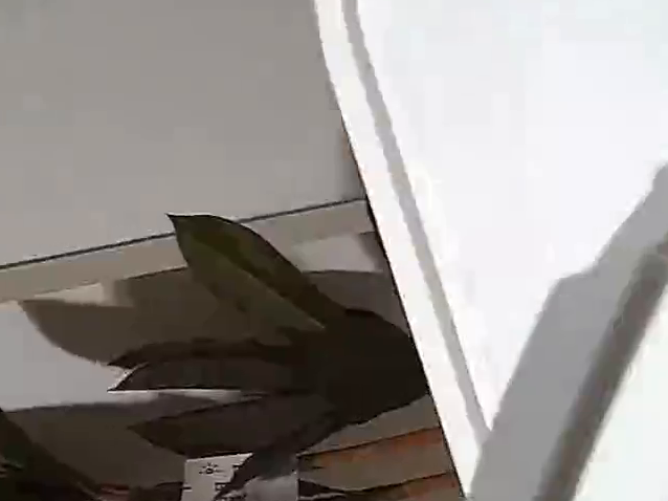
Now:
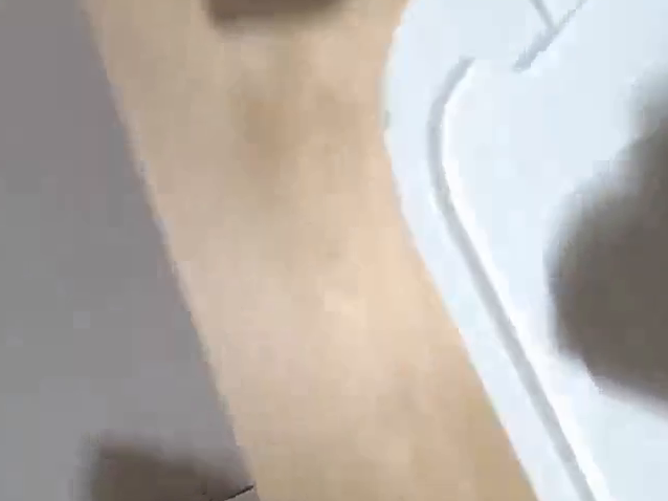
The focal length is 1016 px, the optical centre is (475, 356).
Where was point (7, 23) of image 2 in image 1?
out of view
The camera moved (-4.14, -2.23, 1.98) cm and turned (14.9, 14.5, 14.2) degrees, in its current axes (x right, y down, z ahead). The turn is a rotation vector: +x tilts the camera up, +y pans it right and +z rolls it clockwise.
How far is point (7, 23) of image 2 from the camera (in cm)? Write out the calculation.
Same point in image 1: out of view, so can't triangulate
Depth by eye ~ 123.6 cm
